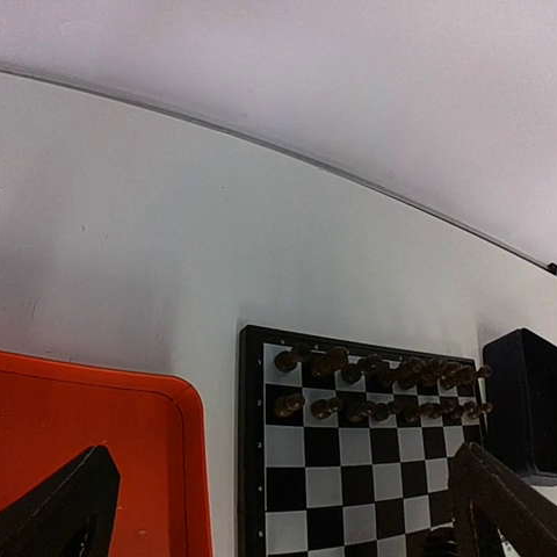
Prompt: Give me the side offset to the orange tray near (x=62, y=395), measured from the fingertips. (in centimeters) Roughly is fine. Write numbers in words.
Response: left fifteen centimetres

Prompt: How far away along the pointing direction is the orange tray near (x=62, y=395) from the gripper fingertips in centimeters? Roughly is fine. Write numbers in words.
Response: eleven centimetres

